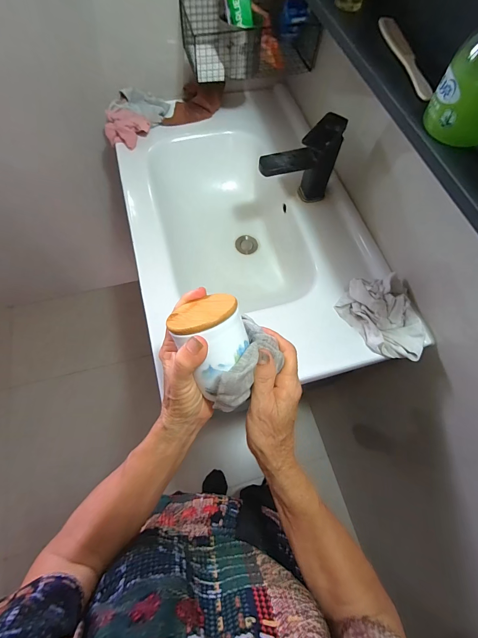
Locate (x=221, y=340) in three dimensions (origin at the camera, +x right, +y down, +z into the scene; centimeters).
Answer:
(-1.5, 1.9, 26.8)

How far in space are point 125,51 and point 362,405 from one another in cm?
144.7

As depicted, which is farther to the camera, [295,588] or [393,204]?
[393,204]

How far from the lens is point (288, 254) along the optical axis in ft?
2.321

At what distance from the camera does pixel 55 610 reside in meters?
0.233

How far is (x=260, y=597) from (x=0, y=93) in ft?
3.959

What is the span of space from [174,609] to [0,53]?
1155 mm

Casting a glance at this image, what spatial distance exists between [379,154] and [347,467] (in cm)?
109.2

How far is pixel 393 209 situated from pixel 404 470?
2.971 ft

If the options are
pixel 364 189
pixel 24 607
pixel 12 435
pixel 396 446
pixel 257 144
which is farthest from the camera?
pixel 12 435

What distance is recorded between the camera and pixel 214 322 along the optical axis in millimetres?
257

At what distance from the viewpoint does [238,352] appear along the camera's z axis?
10.90 inches

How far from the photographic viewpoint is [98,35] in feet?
2.962

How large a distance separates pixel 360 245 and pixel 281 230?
191 millimetres

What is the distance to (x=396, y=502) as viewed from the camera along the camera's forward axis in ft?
3.418

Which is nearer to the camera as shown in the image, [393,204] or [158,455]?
[158,455]

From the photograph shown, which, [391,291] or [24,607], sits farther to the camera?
[391,291]

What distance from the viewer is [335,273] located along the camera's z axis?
60.4 cm

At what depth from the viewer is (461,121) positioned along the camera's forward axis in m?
0.307

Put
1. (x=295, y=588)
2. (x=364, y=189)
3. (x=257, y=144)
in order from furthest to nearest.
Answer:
(x=257, y=144) > (x=364, y=189) > (x=295, y=588)

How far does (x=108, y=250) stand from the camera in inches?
49.15

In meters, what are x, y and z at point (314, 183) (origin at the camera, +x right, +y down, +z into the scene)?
(0.160, -0.288, 0.637)

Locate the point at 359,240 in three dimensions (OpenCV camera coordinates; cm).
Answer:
(25.4, -16.6, 63.1)
